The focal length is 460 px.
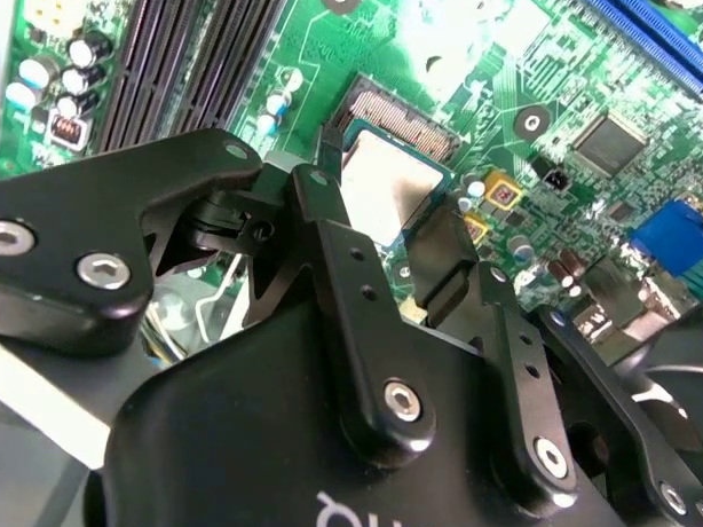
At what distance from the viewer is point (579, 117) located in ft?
0.503

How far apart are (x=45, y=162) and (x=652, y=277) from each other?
244 mm

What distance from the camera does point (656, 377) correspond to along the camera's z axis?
146mm

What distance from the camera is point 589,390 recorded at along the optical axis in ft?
0.364

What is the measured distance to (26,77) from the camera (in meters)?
0.137

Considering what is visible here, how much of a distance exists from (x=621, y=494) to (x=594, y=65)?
0.405 feet

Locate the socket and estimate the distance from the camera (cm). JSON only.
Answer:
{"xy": [400, 111], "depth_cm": 14.9}

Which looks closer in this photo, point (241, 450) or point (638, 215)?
point (241, 450)

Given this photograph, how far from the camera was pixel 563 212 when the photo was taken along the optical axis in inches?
6.94

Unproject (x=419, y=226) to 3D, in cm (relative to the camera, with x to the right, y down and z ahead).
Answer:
(2.5, -1.4, 16.6)

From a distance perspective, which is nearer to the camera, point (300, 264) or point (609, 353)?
point (300, 264)

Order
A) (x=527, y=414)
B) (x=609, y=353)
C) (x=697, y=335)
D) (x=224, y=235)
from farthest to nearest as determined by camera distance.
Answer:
1. (x=609, y=353)
2. (x=697, y=335)
3. (x=224, y=235)
4. (x=527, y=414)

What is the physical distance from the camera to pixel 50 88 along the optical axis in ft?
0.480

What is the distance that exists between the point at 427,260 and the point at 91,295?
0.109m

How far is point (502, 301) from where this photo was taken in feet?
0.387

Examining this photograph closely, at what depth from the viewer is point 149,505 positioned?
0.157 ft

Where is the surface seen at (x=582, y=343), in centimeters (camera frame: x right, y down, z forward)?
(6.4, 2.2, 12.4)

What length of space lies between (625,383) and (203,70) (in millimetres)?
174
